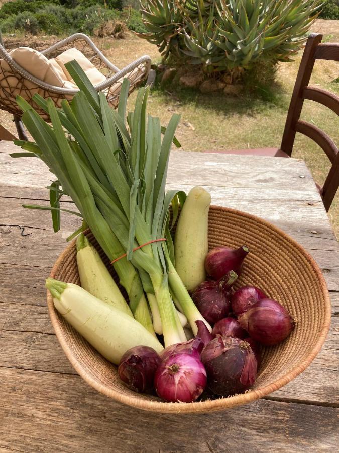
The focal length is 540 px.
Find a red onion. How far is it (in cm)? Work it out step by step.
Location: (229, 365)
Opposite edges: (219, 335), (238, 392)
Size in the image = √((238 - 219)² + (392 - 335)²) = 60 px
True size ≈ 8.0 cm
Depth = focal length × true size / size in the image = 540 × 8.0 / 60 = 72.0 cm
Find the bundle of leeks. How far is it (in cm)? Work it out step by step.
Location: (116, 192)
Opposite edges: (66, 65), (185, 339)
Size in the image = √((185 - 66)² + (339 - 65)²) = 299 px
True size ≈ 48.9 cm
Depth = focal length × true size / size in the image = 540 × 48.9 / 299 = 88.3 cm
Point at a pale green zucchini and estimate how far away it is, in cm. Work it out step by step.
Location: (100, 321)
Opposite edges: (45, 285), (159, 352)
Size in the image = √((159 - 45)² + (352 - 285)²) = 132 px
True size ≈ 18.8 cm
Depth = focal length × true size / size in the image = 540 × 18.8 / 132 = 76.9 cm
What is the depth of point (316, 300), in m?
0.80
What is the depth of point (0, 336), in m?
0.88
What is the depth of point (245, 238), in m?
0.95
